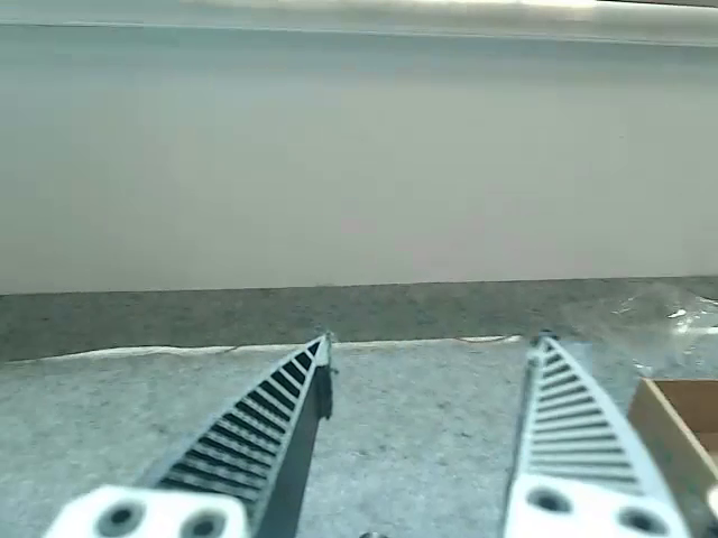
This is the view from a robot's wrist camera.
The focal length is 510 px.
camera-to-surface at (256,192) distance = 469 mm
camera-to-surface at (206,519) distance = 72 mm
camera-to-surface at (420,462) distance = 329 mm
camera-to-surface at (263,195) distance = 471 mm
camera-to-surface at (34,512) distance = 291 mm
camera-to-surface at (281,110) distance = 436 mm
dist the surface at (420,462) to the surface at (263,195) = 273 mm
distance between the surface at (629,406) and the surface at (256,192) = 356 mm
